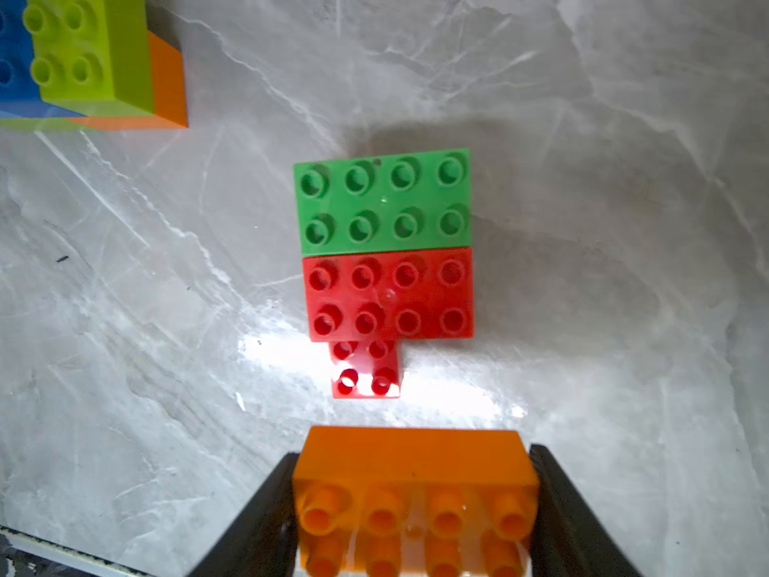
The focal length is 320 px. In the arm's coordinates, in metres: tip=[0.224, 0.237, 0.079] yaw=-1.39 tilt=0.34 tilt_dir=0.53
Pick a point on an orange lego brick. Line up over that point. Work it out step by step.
Orange lego brick: at (430, 495)
Where the gripper would land: (397, 472)
Gap right in the image: about 0.011 m
Gap up in the image: about 0.003 m
Image right, in the arm's axes = (cos(yaw), sin(yaw)) = (cos(-1.39), sin(-1.39)) = (0.180, -0.984)
Image up, in the arm's axes = (-sin(yaw), cos(yaw)) = (0.984, 0.180)
Move = gap right * image right + gap up * image up = 0.011 * (0.180, -0.984) + 0.003 * (0.984, 0.180) = (0.005, -0.010) m
Target = tip + move = (0.224, 0.237) + (0.005, -0.010) = (0.229, 0.227) m
Distance to move = sqrt(0.005^2 + (-0.010)^2) = 0.011 m
Lined up to begin with (within 0.02 m)? 0.011 < 0.02, so yes
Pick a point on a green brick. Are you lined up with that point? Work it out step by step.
Green brick: at (385, 203)
Where the gripper would land: (397, 472)
Gap right in the image: about -0.009 m
Gap up in the image: about 0.076 m
Image right, in the arm's axes = (cos(yaw), sin(yaw)) = (cos(-1.39), sin(-1.39)) = (0.180, -0.984)
Image up, in the arm's axes = (-sin(yaw), cos(yaw)) = (0.984, 0.180)
Move = gap right * image right + gap up * image up = -0.009 * (0.180, -0.984) + 0.076 * (0.984, 0.180) = (0.073, 0.023) m
Target = tip + move = (0.224, 0.237) + (0.073, 0.023) = (0.297, 0.260) m
Distance to move = sqrt(0.073^2 + 0.023^2) = 0.077 m
Lined up (within 0.02 m)? 0.077 >= 0.02, so no
